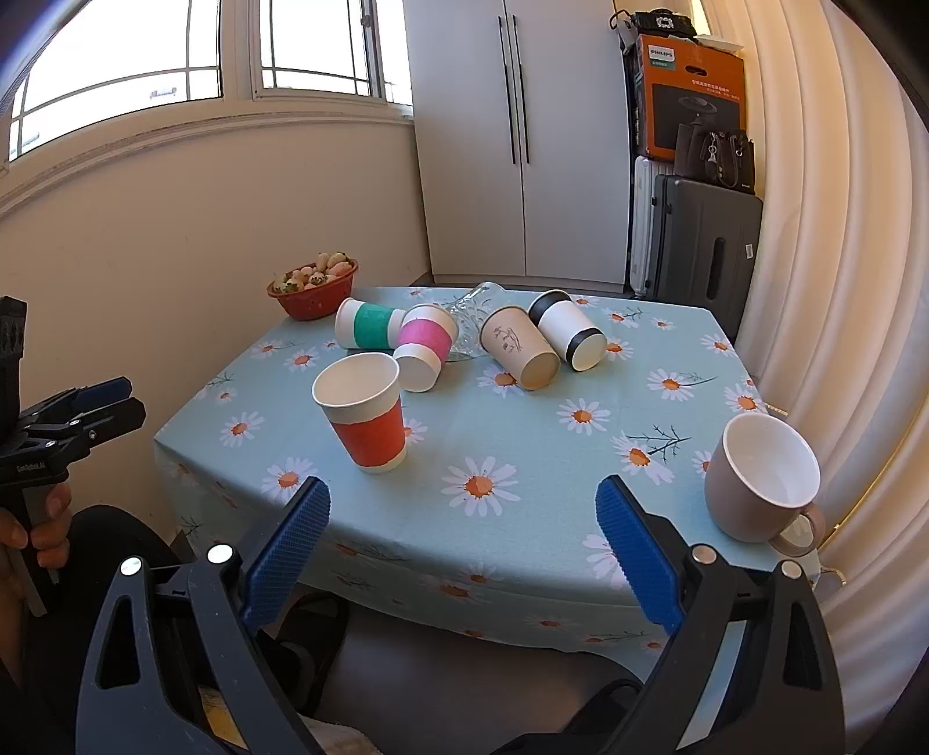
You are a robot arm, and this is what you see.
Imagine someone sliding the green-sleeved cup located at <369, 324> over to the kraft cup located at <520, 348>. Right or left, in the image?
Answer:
right
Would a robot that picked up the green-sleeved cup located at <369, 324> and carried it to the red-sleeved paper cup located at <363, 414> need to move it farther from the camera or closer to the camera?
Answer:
closer
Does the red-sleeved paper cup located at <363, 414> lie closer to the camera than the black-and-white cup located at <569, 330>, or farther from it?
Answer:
closer
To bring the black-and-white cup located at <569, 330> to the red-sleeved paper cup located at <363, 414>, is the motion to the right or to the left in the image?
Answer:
left
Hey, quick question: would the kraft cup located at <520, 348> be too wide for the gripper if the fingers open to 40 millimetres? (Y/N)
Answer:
Y
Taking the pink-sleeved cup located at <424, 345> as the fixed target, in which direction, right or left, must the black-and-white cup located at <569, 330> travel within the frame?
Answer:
left
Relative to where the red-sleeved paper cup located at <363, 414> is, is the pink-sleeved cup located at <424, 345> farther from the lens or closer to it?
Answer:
farther
